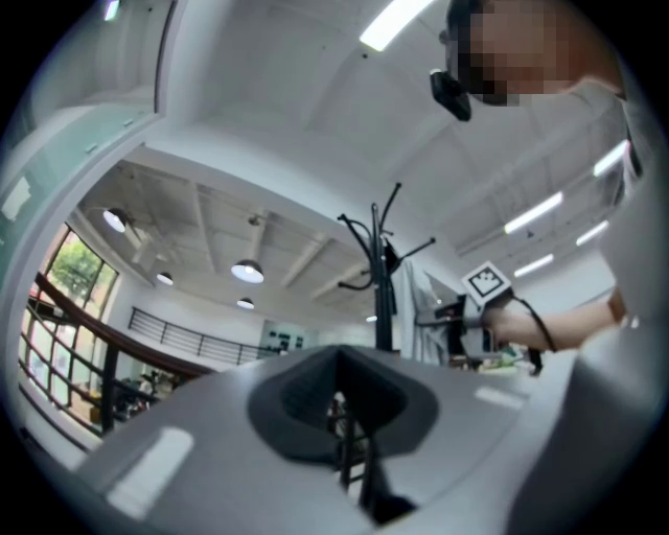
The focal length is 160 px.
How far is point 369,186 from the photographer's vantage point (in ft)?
6.645

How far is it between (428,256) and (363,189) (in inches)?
53.03

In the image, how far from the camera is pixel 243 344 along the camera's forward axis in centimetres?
454.5

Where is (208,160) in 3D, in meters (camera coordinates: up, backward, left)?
(0.801, -0.844, 0.949)

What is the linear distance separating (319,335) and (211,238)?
5.364 meters

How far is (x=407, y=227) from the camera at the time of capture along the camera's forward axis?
2106mm

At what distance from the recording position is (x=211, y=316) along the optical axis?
169.87 inches

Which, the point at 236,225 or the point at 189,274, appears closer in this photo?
the point at 236,225

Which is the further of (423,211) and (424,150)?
(423,211)

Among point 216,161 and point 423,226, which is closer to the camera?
point 216,161

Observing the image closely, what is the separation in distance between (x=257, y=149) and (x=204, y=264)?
196.36 inches

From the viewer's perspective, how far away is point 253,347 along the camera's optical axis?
4672 mm

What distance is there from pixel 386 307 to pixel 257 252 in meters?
4.272

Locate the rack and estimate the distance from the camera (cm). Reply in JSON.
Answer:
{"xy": [382, 281], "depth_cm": 45.5}

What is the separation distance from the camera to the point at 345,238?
1446mm

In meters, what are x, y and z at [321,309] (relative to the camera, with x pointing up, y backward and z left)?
(-1.834, -6.656, 0.625)

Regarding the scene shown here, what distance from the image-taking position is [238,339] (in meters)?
4.555

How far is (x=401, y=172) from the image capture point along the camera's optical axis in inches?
90.03
